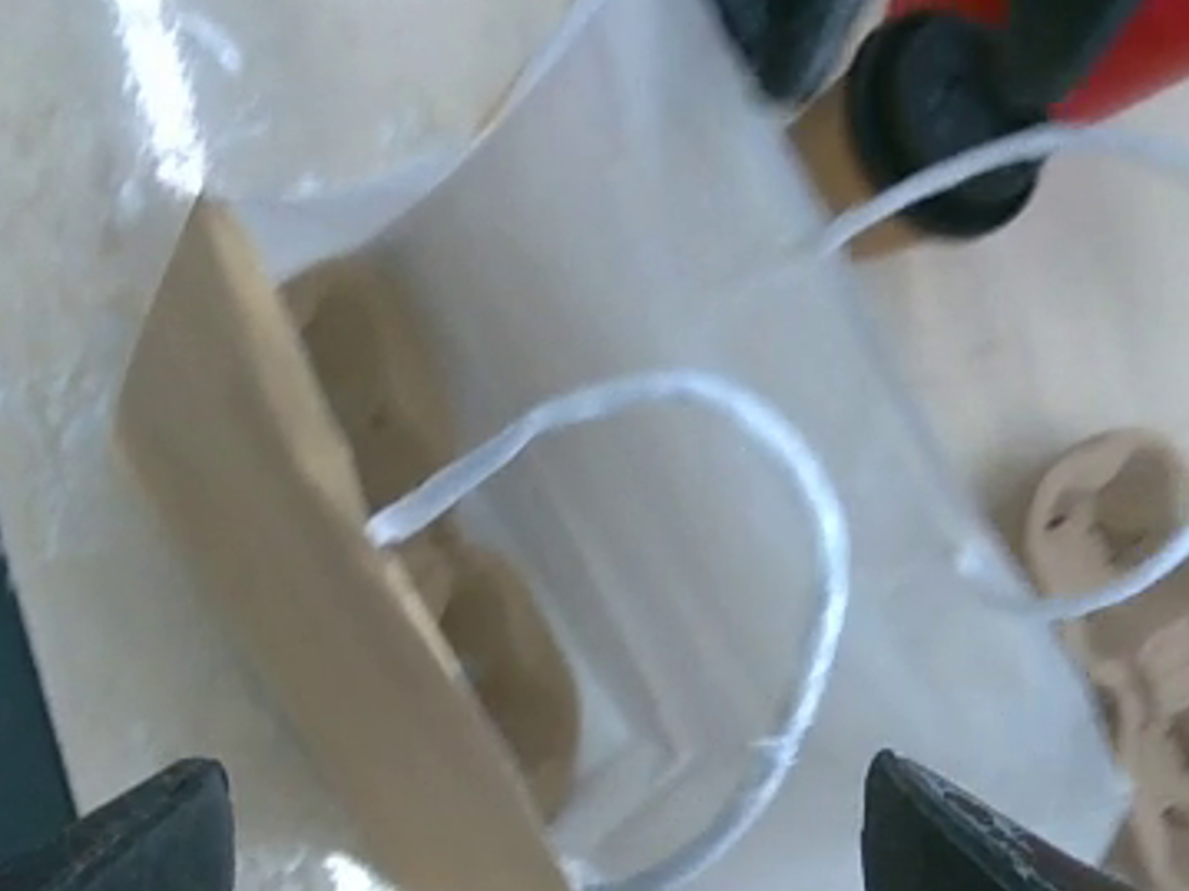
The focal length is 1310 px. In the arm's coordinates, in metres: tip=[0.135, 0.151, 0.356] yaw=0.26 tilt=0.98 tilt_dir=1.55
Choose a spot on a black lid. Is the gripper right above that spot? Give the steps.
Black lid: at (925, 101)
Where the gripper would land: (194, 721)
Gap right in the picture ≈ 0.245 m
Gap up in the picture ≈ 0.227 m
Picture right, in the arm's axes = (cos(yaw), sin(yaw)) = (cos(0.26), sin(0.26)) = (0.966, 0.257)
Picture up, in the arm's axes = (-sin(yaw), cos(yaw)) = (-0.257, 0.966)
Move = gap right * picture right + gap up * picture up = 0.245 * (0.966, 0.257) + 0.227 * (-0.257, 0.966) = (0.178, 0.282) m
Target = tip + move = (0.135, 0.151) + (0.178, 0.282) = (0.313, 0.433) m
Length of the move = sqrt(0.178^2 + 0.282^2) = 0.333 m
Lined up (within 0.02 m)? 0.333 >= 0.02, so no
